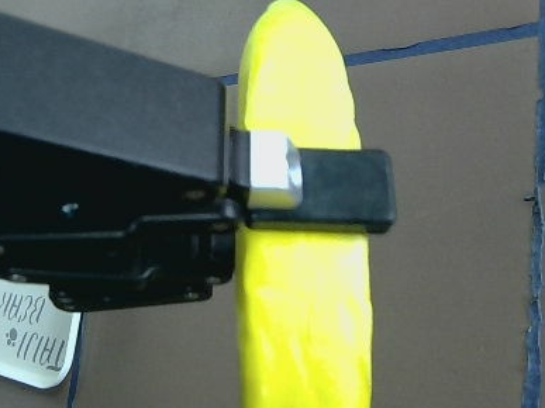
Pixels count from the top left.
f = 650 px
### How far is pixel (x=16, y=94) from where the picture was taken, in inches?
5.1

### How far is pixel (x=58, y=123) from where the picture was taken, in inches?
5.2

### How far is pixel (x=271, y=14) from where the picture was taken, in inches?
7.5

